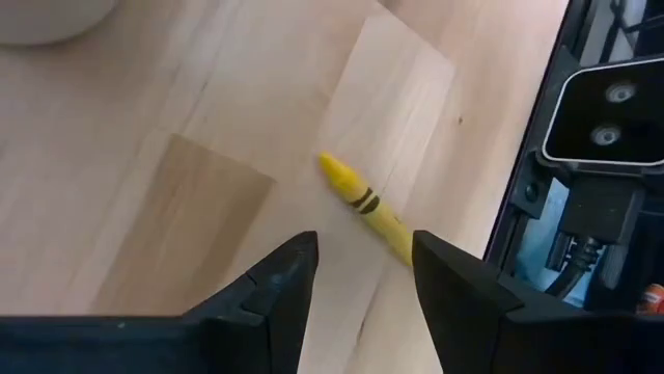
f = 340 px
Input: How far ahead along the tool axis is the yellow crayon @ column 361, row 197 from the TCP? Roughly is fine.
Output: 1 centimetre forward.
